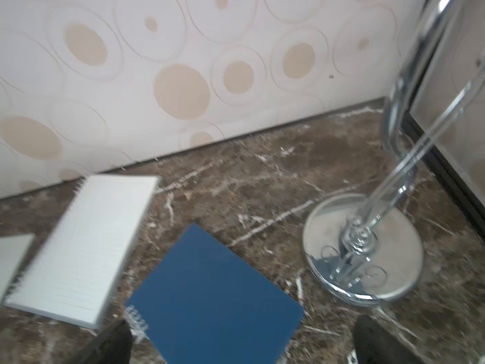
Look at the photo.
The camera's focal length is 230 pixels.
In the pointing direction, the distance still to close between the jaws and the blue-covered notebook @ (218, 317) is 144mm.
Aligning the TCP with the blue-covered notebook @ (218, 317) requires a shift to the left.
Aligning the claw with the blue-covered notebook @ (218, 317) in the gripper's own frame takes 31mm to the left and 179mm down.
